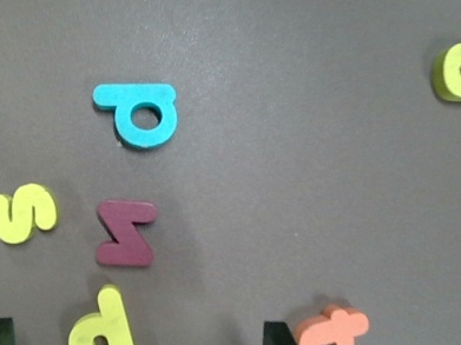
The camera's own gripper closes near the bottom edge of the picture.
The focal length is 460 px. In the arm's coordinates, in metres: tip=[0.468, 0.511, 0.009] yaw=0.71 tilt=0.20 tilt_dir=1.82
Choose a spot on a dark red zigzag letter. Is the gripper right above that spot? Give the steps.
Dark red zigzag letter: pixel (125, 233)
Going straight down, the gripper lands at: (141, 322)
Offset right in the image ≈ -0.006 m
Offset up in the image ≈ 0.036 m
Image right, in the arm's axes = (cos(yaw), sin(yaw)) = (cos(0.71), sin(0.71)) = (0.758, 0.652)
Image up, in the arm's axes = (-sin(yaw), cos(yaw)) = (-0.652, 0.758)
Move = offset right * image right + offset up * image up = -0.006 * (0.758, 0.652) + 0.036 * (-0.652, 0.758) = (-0.028, 0.023) m
New position = tip + move = (0.468, 0.511) + (-0.028, 0.023) = (0.440, 0.534) m
Length of the move = sqrt((-0.028)^2 + 0.023^2) = 0.036 m
Lined up (within 0.02 m)? 0.036 >= 0.02, so no
